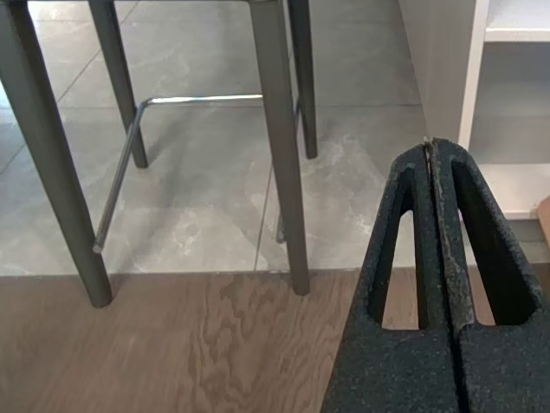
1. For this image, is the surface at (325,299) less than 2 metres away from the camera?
yes
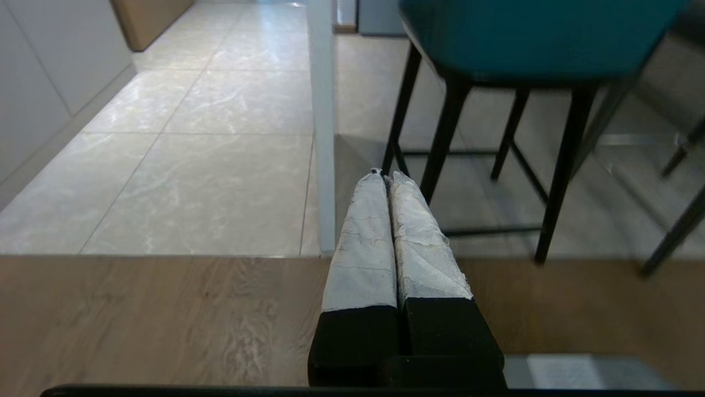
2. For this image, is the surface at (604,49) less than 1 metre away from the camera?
yes
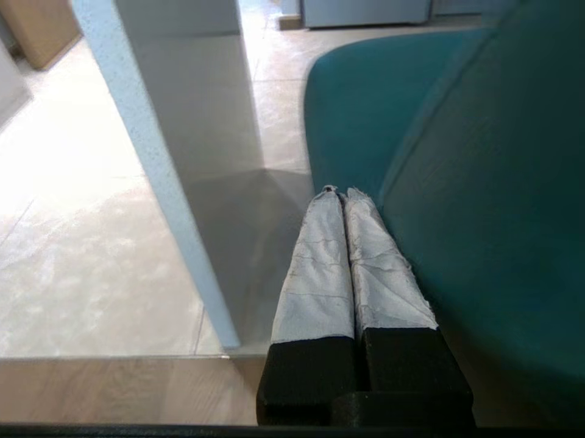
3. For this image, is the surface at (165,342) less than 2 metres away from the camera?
yes
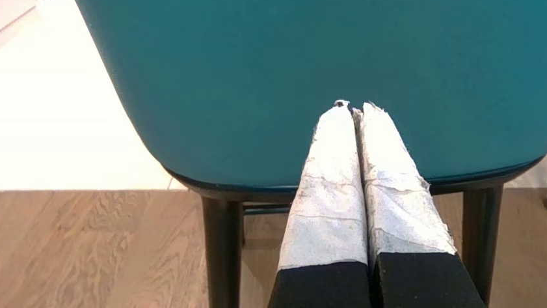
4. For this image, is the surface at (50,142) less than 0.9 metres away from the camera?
no
